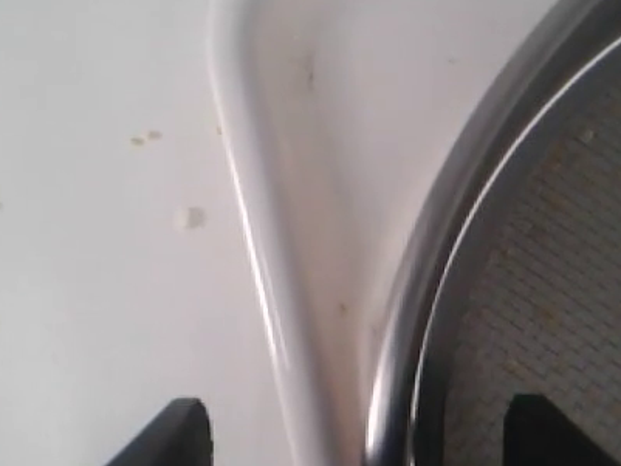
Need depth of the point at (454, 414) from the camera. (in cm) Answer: ~13.7 cm
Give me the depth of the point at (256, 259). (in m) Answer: ~0.160 m
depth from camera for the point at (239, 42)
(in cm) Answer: ~15.8 cm
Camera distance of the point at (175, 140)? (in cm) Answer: ~16.3 cm
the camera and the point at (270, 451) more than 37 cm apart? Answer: no
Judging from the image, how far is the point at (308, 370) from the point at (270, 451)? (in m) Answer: ~0.023 m
